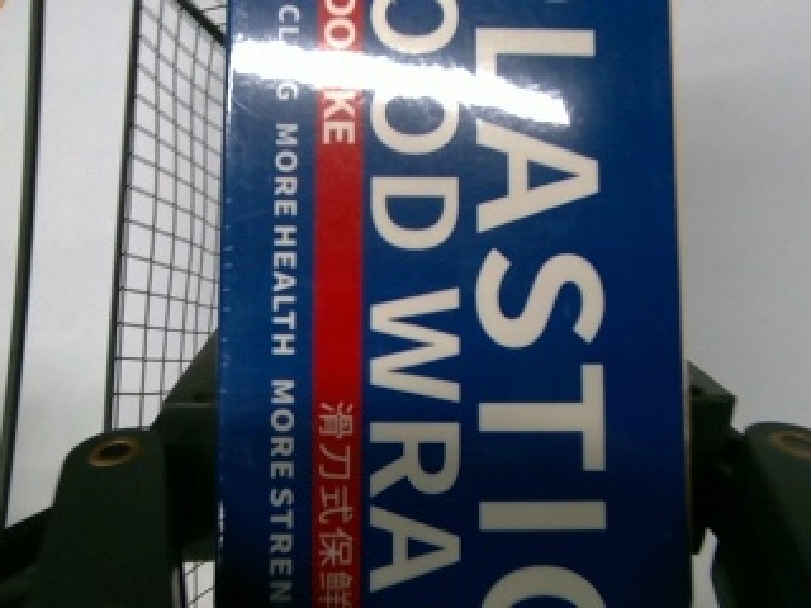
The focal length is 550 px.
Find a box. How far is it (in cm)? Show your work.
Pixel: (454, 475)
Endpoints: (224, 304), (677, 304)
Size in the image = 677 - 224 = 453 px
Physical size ≈ 4.6 cm
Depth = focal length × physical size / size in the image = 550 × 4.6 / 453 = 5.6 cm
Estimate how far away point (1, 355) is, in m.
0.318
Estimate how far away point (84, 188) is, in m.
0.313
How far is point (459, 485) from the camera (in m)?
0.055
